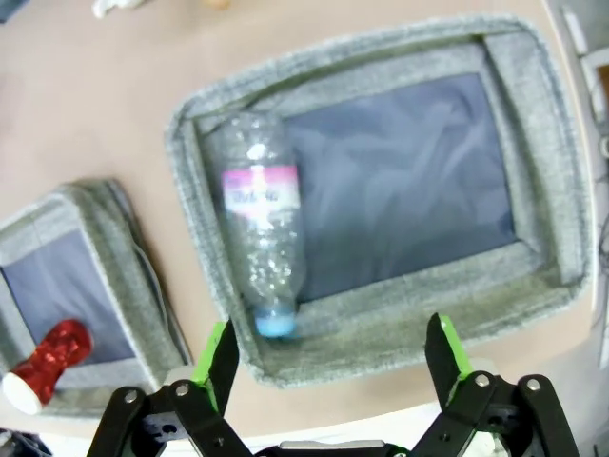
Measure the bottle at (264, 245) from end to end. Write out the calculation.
Physical span ≈ 18.6 cm
Edge pixels: (254, 111), (271, 337)
Span in the image = sqrt((271 - 254)^2 + (337 - 111)^2) = 227 px
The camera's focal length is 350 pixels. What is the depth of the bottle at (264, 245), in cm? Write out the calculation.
Distance from the camera = focal length * physical span / span in the image = 350 * 18.6 / 227 = 28.7 cm
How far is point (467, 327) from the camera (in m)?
0.241
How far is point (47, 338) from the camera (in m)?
0.301
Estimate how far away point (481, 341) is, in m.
0.224
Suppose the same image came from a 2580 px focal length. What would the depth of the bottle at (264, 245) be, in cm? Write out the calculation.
Distance from the camera = focal length * physical span / span in the image = 2580 * 18.6 / 227 = 211.4 cm
